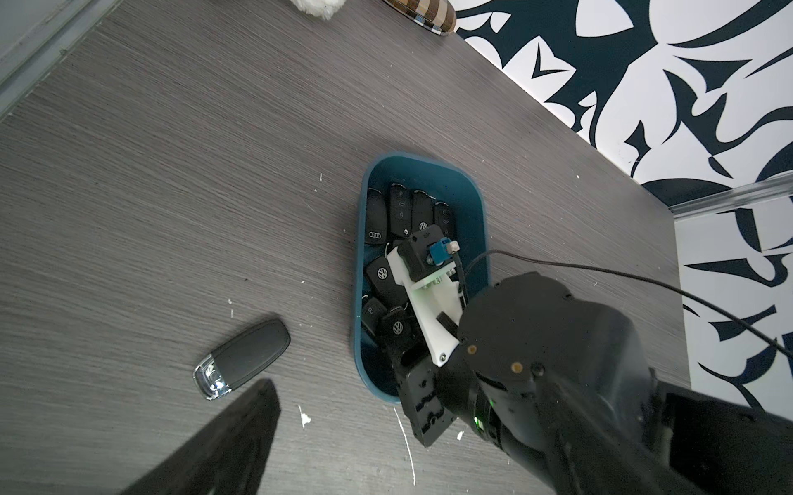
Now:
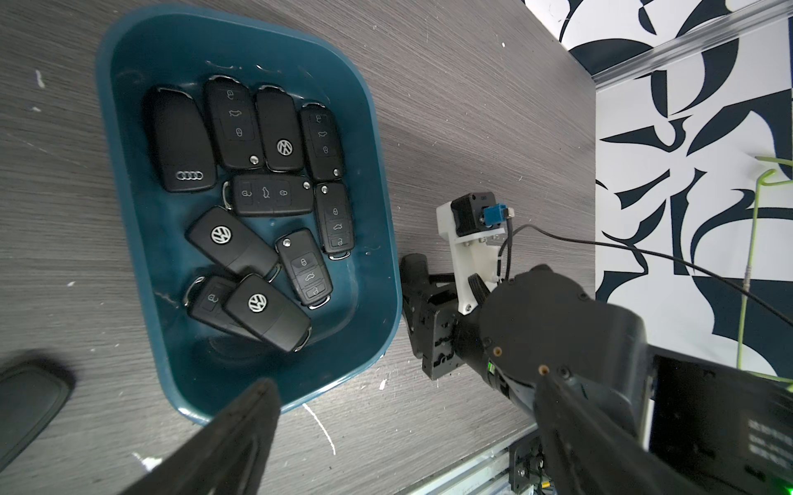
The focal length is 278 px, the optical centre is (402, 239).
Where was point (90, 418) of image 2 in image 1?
[288, 368]
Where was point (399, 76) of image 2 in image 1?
[496, 192]
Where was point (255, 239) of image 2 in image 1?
hidden
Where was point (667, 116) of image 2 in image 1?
[761, 251]
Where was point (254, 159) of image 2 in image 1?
[406, 230]
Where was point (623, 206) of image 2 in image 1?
[722, 337]
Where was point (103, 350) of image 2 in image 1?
[304, 327]
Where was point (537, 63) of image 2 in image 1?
[609, 192]
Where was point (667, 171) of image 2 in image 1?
[771, 306]
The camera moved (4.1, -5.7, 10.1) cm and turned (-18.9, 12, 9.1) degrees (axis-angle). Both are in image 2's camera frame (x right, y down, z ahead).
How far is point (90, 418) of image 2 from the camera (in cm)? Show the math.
Match in image 1: (288, 368)
Lens distortion: small, but non-square pixels can throw off triangulation
Depth ≈ 17.9 cm
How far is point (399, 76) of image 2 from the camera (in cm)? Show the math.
Match in image 1: (496, 192)
Lens distortion: small, but non-square pixels can throw off triangulation
Depth ≈ 33.7 cm
